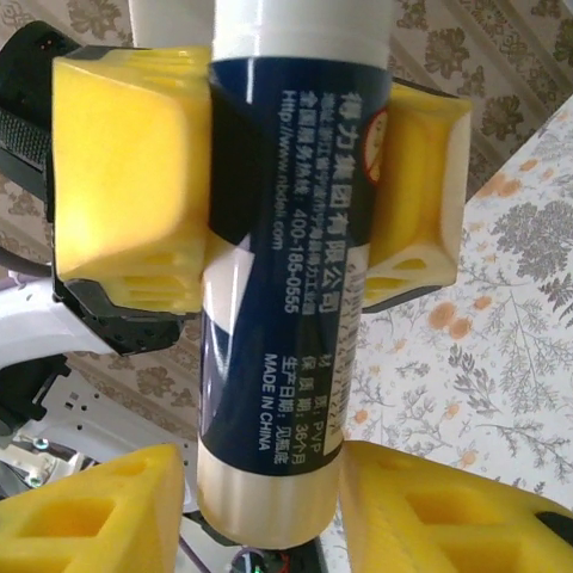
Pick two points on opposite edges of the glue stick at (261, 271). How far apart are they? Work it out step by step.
True span: about 2.2 cm
Edges: (205, 269), (365, 275)
Span in the image = sqrt((365 - 205)^2 + (275 - 269)^2) = 160 px
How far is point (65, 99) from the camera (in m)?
0.067
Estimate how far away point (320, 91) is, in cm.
5.3
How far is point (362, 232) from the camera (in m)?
0.062
